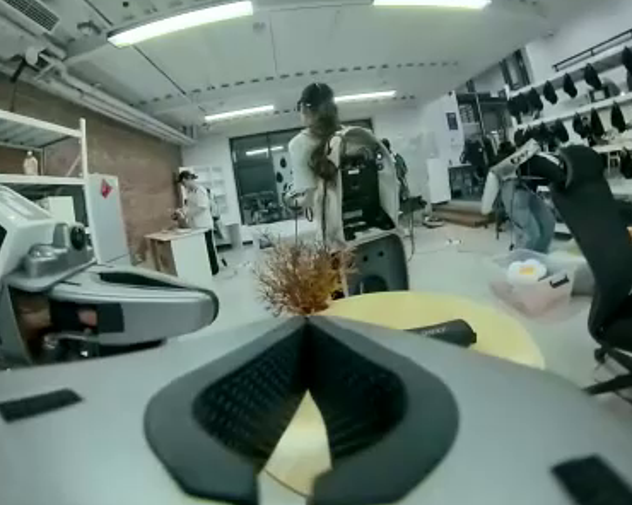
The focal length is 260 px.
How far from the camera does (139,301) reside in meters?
0.127

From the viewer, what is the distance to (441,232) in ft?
13.354

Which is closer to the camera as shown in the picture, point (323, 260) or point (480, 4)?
point (323, 260)

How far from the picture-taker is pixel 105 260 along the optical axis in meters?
2.060

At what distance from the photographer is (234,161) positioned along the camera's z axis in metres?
4.465

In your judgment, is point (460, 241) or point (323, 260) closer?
point (323, 260)

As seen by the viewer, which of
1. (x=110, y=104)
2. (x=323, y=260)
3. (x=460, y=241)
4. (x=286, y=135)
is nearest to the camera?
(x=323, y=260)

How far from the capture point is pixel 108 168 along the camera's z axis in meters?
2.786

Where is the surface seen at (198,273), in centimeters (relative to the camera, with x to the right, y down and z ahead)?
(-152.4, 32.4, 326.7)

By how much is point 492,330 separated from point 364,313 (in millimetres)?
317

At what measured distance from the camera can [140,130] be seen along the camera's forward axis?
3.470m

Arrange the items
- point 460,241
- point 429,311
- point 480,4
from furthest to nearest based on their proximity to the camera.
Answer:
point 460,241 > point 480,4 > point 429,311

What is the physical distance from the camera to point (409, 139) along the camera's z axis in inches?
200.36

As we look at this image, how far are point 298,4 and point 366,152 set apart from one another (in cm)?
174.0

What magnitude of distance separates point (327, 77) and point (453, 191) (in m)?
3.956

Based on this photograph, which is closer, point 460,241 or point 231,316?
point 231,316

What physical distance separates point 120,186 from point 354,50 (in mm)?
3896

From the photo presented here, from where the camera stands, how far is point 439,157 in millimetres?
5231

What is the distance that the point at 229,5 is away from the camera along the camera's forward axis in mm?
1236

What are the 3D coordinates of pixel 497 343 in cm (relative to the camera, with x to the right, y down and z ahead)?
(35.6, 19.7, 46.4)

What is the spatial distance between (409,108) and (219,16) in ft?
15.663

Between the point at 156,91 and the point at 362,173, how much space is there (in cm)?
381.2

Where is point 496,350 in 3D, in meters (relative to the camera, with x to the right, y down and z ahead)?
(0.342, 0.204, 0.450)
